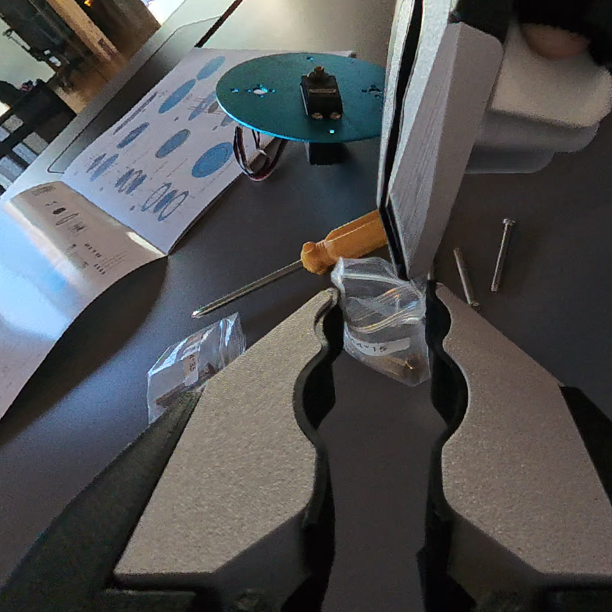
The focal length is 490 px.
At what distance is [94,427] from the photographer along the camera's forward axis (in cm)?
29.4

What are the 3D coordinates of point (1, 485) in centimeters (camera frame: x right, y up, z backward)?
(-17.0, -10.5, -31.2)

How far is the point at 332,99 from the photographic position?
287mm

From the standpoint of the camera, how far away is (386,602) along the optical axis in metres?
0.153

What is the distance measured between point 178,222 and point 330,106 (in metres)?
0.147

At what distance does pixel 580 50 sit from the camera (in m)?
0.130

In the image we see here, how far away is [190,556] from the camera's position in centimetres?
6.8

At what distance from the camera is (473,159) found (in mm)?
160

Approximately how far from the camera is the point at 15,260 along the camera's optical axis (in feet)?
1.518

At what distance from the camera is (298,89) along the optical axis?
31.4 cm

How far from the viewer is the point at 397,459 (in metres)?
0.179

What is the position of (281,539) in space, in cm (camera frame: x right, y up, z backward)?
(-0.3, -3.3, -6.8)

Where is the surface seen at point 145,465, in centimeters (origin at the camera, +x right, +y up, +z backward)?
(-2.5, -2.6, -8.3)

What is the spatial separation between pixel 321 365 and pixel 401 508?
0.093 meters
